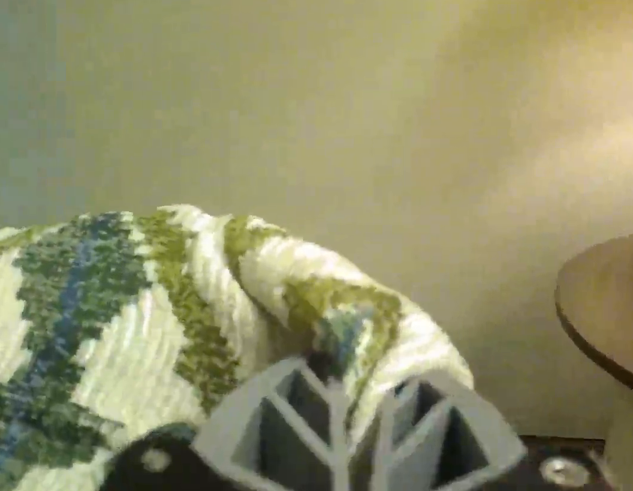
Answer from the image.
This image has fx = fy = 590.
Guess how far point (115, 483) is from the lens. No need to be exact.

Maybe 8 cm.

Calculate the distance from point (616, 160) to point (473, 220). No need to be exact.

My estimate is 33 cm.

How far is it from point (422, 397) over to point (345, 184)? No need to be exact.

Best guess: 122 cm.

